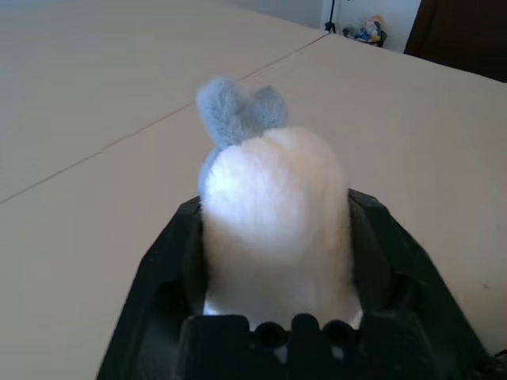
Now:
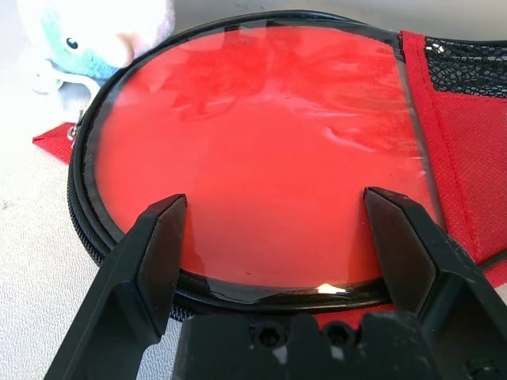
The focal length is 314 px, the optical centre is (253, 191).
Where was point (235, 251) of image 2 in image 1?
out of view
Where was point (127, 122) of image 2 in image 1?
out of view
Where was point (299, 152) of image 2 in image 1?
out of view
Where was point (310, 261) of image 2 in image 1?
out of view
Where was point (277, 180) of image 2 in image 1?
out of view
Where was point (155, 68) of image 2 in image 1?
out of view
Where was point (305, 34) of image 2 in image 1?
out of view
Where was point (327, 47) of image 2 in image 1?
out of view
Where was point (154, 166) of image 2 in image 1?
out of view
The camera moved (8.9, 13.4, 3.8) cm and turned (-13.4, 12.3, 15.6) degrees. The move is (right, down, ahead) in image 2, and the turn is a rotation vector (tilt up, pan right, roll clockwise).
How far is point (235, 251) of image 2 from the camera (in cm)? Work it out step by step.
In image 1: out of view, so can't triangulate
Depth ≈ 11.5 cm
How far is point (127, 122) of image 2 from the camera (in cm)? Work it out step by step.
In image 1: out of view, so can't triangulate
Depth ≈ 15.6 cm
